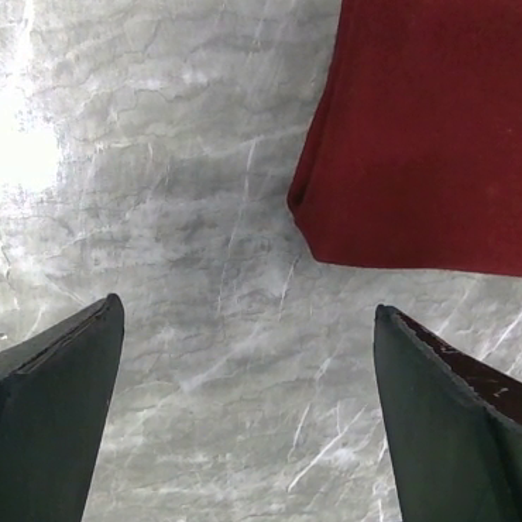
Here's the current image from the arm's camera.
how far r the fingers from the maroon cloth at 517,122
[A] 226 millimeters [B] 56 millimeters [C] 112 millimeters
C
